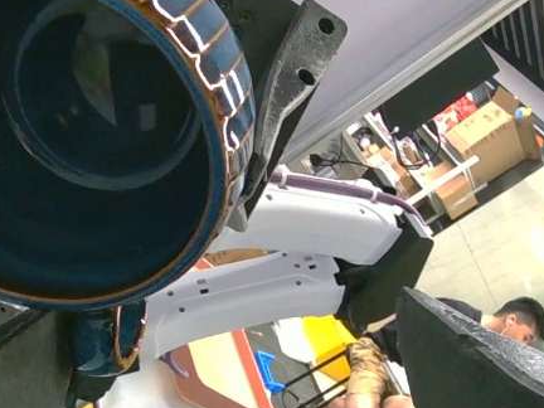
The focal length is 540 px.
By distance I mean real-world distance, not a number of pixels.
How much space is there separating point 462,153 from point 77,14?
14.279ft

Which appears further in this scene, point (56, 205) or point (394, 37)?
point (394, 37)

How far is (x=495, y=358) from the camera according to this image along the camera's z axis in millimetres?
94

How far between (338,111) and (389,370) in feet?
6.261

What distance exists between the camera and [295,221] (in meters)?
0.412

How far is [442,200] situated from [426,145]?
0.468m

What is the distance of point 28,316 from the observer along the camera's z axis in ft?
0.377

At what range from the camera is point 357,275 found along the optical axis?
485mm

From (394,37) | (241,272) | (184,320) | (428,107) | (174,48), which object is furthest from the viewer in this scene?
(428,107)

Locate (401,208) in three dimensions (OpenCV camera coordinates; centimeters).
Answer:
(11.1, 0.4, 47.9)

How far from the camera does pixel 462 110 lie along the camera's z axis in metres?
4.405

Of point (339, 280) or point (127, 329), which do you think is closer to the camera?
point (127, 329)

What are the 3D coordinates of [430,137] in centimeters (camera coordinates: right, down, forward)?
(125.2, -52.2, 442.5)

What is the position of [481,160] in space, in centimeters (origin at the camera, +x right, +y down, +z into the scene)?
(160.4, -32.9, 427.2)

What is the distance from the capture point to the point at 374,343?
2.606m

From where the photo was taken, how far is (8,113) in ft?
0.480

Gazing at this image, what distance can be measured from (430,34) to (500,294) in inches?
161.77

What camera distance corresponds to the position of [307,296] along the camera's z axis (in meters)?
0.482

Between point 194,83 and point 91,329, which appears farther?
point 91,329

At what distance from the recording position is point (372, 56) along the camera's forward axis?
79.6cm

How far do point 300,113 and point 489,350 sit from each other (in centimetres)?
15.9

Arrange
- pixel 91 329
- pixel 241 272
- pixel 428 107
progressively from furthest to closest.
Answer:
pixel 428 107 → pixel 241 272 → pixel 91 329

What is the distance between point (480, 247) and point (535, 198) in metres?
0.551
